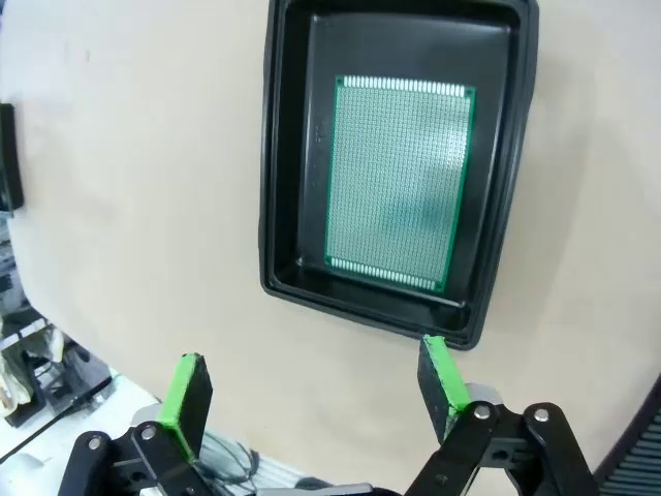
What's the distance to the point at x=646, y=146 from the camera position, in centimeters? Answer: The camera is 14.2cm from the point at x=646, y=146.
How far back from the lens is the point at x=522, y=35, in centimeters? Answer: That's 13.3cm.
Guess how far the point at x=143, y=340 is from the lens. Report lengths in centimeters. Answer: It's about 38.1cm away.
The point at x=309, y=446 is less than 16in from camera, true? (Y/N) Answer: Y
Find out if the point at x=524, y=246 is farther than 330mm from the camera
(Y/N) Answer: N
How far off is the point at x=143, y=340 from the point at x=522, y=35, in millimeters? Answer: Somewhere around 436mm.
